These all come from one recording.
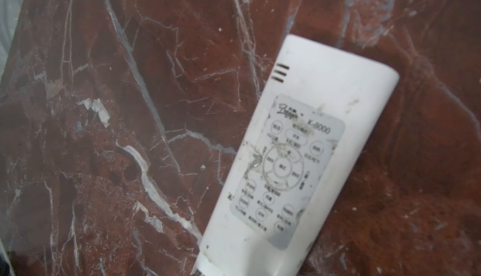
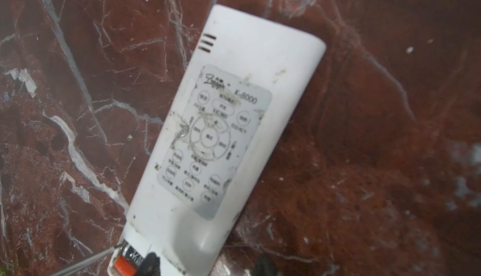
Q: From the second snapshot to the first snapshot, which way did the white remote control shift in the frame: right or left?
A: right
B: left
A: A
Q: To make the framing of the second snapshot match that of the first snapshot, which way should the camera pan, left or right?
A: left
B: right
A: A
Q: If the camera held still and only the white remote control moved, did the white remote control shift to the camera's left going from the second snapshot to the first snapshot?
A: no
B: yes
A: A
